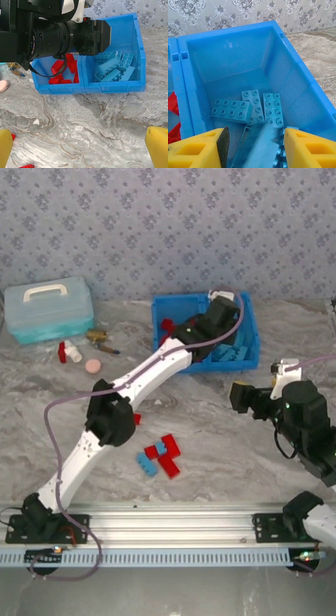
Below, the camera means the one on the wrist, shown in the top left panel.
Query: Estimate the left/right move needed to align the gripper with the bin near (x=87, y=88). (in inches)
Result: Probably 1.1 in right.
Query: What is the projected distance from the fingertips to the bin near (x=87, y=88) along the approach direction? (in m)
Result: 0.272 m along the approach axis.
